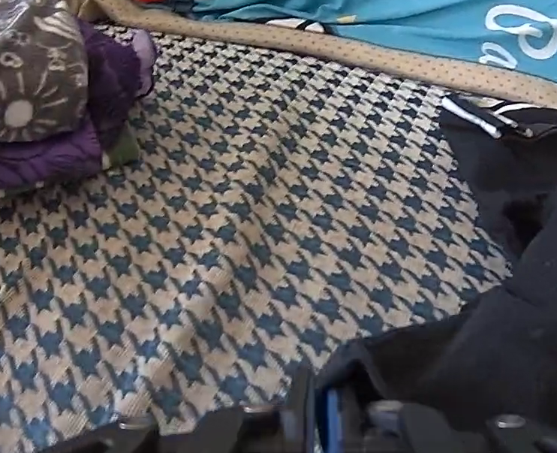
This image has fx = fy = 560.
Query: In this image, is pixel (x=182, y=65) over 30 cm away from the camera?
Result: yes
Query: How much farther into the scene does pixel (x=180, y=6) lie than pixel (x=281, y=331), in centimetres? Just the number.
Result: 29.9
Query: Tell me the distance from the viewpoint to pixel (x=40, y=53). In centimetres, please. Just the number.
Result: 32.3
